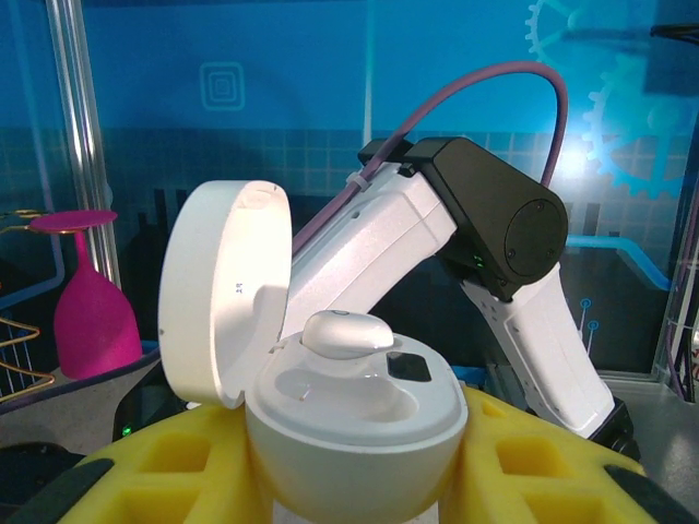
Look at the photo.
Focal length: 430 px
Between pixel (516,450) and pixel (401,188), which is nearer the lens?
A. pixel (401,188) B. pixel (516,450)
Answer: B.
Between pixel (97,156) and the charging case near (355,437), which is nearer the lens?
A. the charging case near (355,437) B. pixel (97,156)
Answer: A.
Between pixel (173,127) and pixel (319,253), which is nearer the lens?
A. pixel (319,253) B. pixel (173,127)
Answer: A.
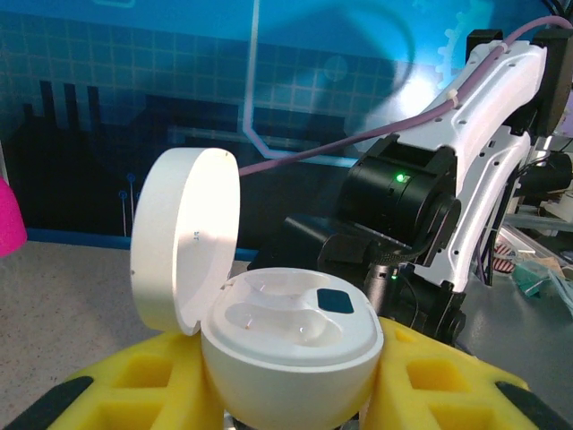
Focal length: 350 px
Between pixel (323,291) and pixel (414,212), which is nearer the lens?
A. pixel (414,212) B. pixel (323,291)
Answer: B.
Between the charging case near (286,359) and pixel (519,260), which is nearer the lens?
A. the charging case near (286,359) B. pixel (519,260)
Answer: A.
Between pixel (53,350) and pixel (334,312), which is nearer the lens?
A. pixel (334,312) B. pixel (53,350)
Answer: A.
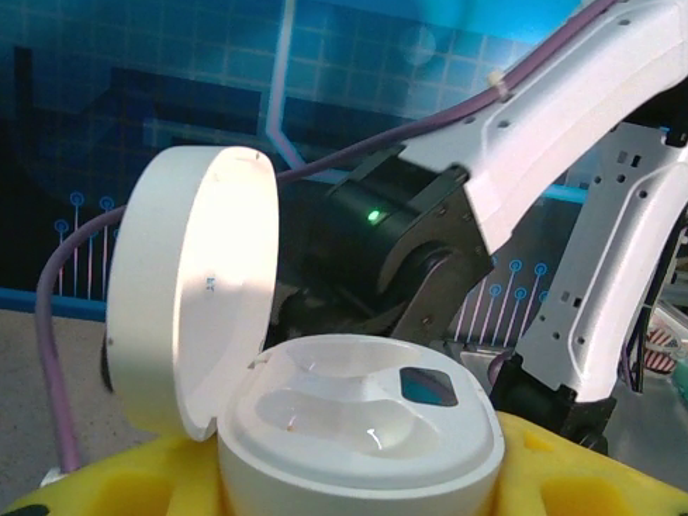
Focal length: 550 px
Between the white charging case near (359,477) and pixel (387,96), which is nearer the lens?
A. pixel (387,96) B. the white charging case near (359,477)
Answer: B.
Between pixel (614,300) and pixel (435,193), which is nearer the lens?
A. pixel (435,193) B. pixel (614,300)
Answer: A.
Between pixel (282,45) and pixel (336,270), which is nearer the lens?
A. pixel (282,45) B. pixel (336,270)
Answer: B.
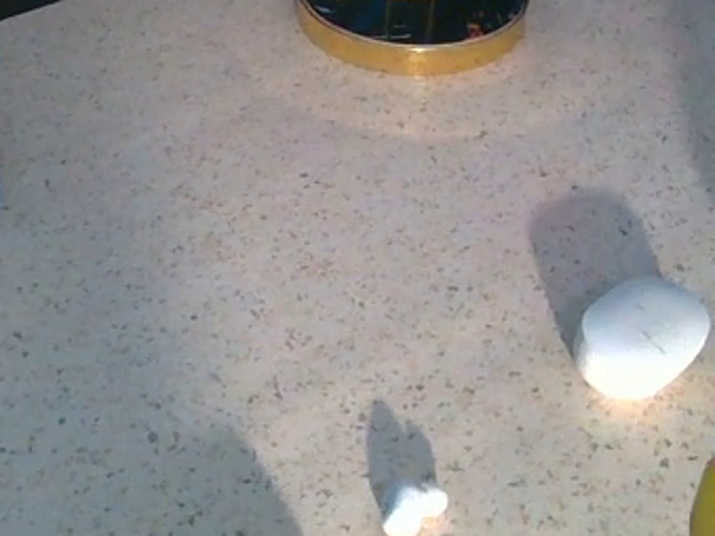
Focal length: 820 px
Between pixel (640,110) and pixel (429,380), which is nearer the lens?
A. pixel (640,110) B. pixel (429,380)
Answer: B.
Between the speckled table near (226,239) and pixel (247,43), which is nearer the lens?
A. the speckled table near (226,239) B. pixel (247,43)
Answer: A.
Between pixel (682,260) and pixel (363,408), which is nearer the lens?
A. pixel (682,260) B. pixel (363,408)
Answer: B.
